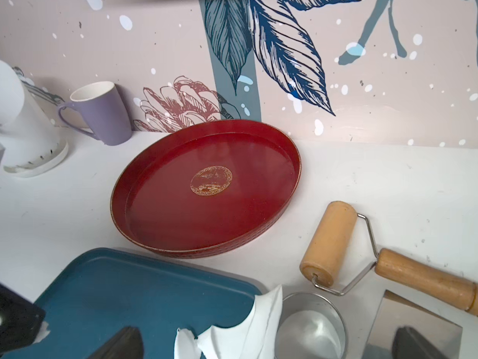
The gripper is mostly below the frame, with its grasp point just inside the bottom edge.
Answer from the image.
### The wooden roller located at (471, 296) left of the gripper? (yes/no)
No

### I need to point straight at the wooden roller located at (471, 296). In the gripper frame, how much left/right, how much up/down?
Right by 0.188 m / down by 0.100 m

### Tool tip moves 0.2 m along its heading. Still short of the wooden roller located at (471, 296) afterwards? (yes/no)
No

